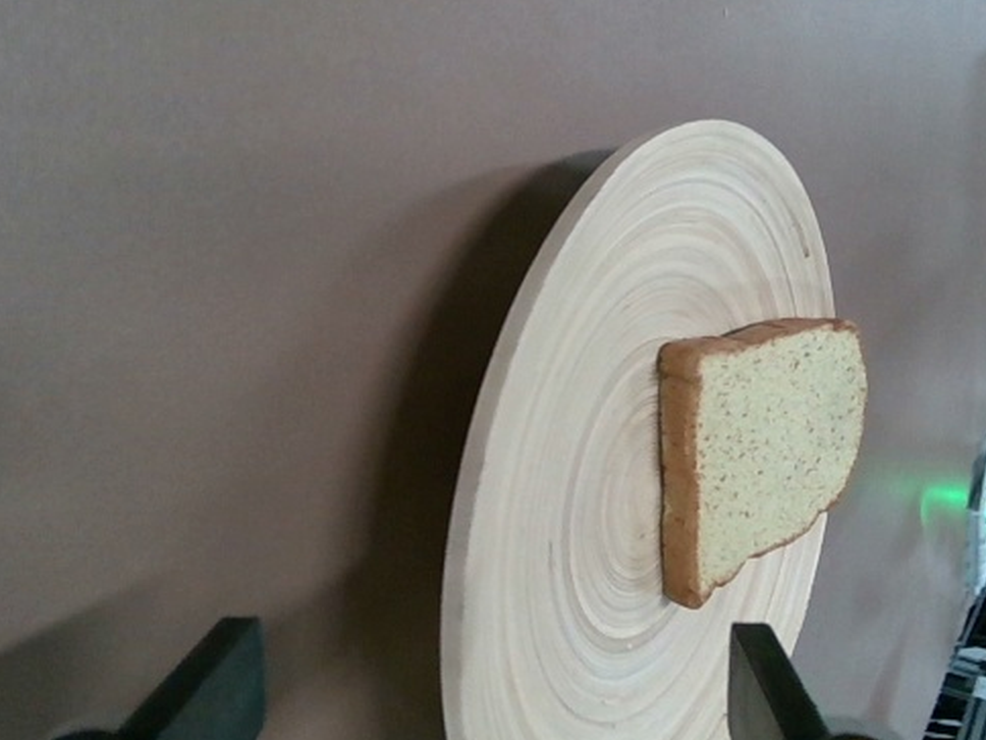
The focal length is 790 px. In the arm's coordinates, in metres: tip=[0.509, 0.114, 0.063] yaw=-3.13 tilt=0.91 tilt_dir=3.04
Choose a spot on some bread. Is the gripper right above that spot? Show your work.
Bread: at (760, 402)
Going straight down, the gripper lands at: (301, 553)
Error right in the image: about 0.212 m
Error up in the image: about -0.001 m
Image right, in the arm's axes = (cos(yaw), sin(yaw)) = (cos(-3.13), sin(-3.13)) = (-1.000, -0.012)
Image up, in the arm's axes = (-sin(yaw), cos(yaw)) = (0.012, -1.000)
Move = error right * image right + error up * image up = 0.212 * (-1.000, -0.012) + (-0.001) * (0.012, -1.000) = (-0.212, -0.002) m
Target = tip + move = (0.509, 0.114) + (-0.212, -0.002) = (0.297, 0.112) m
Distance to move = sqrt((-0.212)^2 + (-0.002)^2) = 0.212 m
Lined up (within 0.02 m)? 0.212 >= 0.02, so no
